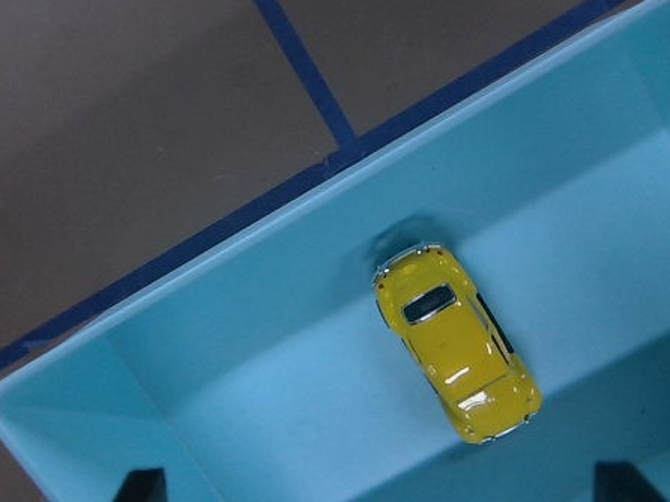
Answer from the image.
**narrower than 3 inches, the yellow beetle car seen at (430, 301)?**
yes

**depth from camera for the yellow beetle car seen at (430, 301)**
It's 12.9 inches away.

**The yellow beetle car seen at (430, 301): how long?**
4.1 inches or so.

